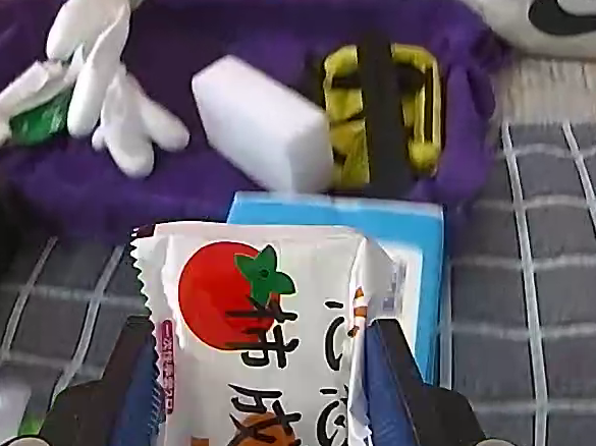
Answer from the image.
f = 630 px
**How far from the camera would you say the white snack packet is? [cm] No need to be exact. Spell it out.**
eleven centimetres

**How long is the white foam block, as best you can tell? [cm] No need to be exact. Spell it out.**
nine centimetres

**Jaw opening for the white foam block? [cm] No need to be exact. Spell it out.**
five centimetres

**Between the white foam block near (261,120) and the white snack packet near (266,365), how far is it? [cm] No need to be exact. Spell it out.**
twenty-one centimetres

